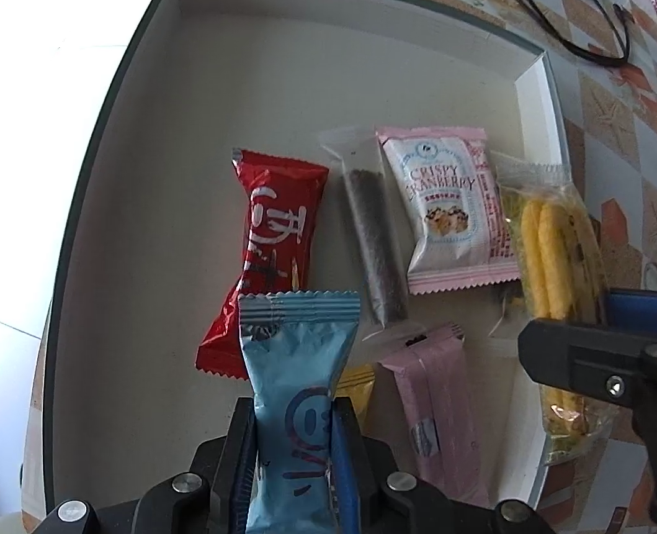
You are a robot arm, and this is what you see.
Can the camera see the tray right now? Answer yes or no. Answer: Yes
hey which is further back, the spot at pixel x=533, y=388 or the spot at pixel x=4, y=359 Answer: The spot at pixel x=4, y=359
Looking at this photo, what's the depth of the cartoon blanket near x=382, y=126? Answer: Not visible
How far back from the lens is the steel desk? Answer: No steel desk in this image
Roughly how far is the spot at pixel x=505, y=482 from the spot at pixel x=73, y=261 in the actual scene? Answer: 8.5 in
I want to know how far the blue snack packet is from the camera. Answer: 4.1 in
